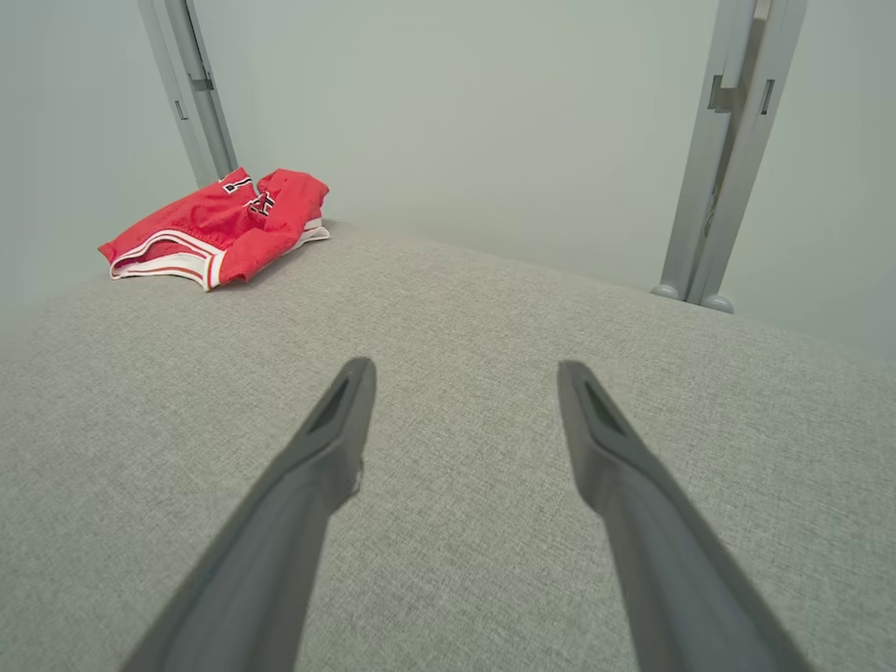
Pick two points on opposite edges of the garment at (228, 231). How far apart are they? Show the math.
Physical size ≈ 21.2 cm
Edge pixels: (143, 275), (323, 183)
Size in the image = √((323 − 143)² + (275 − 183)²) = 202 px
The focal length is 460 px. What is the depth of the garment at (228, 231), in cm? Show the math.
Distance = focal length × physical size / size in the image = 460 × 21.2 / 202 = 48.3 cm
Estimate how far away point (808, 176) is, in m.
0.502
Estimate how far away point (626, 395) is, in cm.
26.5
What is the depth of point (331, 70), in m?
0.791
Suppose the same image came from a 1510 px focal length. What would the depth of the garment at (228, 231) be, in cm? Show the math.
Distance = focal length × physical size / size in the image = 1510 × 21.2 / 202 = 158.5 cm
